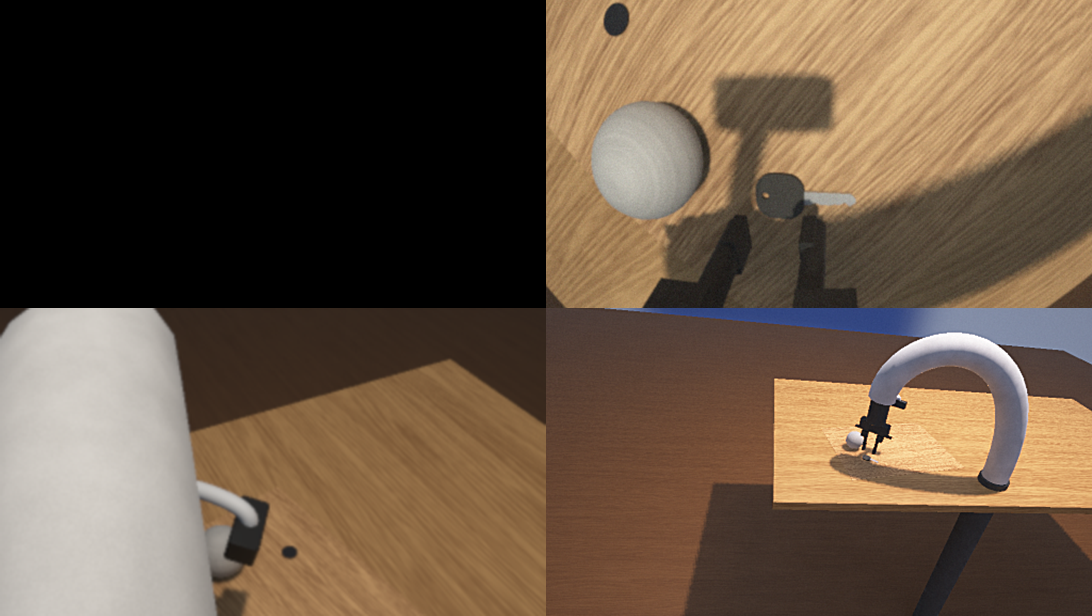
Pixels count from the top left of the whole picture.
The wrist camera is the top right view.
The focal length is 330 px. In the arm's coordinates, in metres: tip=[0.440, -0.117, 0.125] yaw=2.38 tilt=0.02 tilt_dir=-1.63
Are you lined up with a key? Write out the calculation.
Key: at (792, 195)
Where the gripper would land: (785, 205)
Error right in the image ≈ 0.004 m
Error up in the image ≈ 0.006 m
Image right, in the arm's axes = (cos(yaw), sin(yaw)) = (cos(2.38), sin(2.38)) = (-0.724, 0.690)
Image up, in the arm's axes = (-sin(yaw), cos(yaw)) = (-0.690, -0.724)
Move = error right × image right + error up × image up = 0.004 × (-0.724, 0.690) + 0.006 × (-0.690, -0.724) = (-0.007, -0.002) m
Goal = tip + move = (0.440, -0.117) + (-0.007, -0.002) = (0.433, -0.119) m
Length of the move = √((-0.007)² + (-0.002)²) = 0.007 m
Lined up (within 0.02 m)? 0.007 < 0.02, so yes
